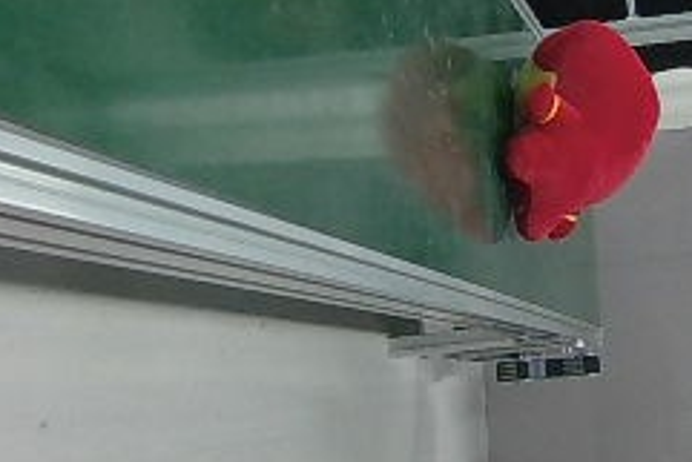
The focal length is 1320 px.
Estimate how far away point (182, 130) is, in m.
0.427
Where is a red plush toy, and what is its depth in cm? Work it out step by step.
Pixel: (569, 121)
Edges: (518, 83), (620, 184)
Size in the image = √((620 - 518)² + (184 - 83)²) = 144 px
Real size ≈ 11.5 cm
Depth = focal length · real size / size in the image = 1320 · 11.5 / 144 = 105.4 cm
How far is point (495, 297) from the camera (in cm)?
92.8
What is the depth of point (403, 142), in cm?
71.4
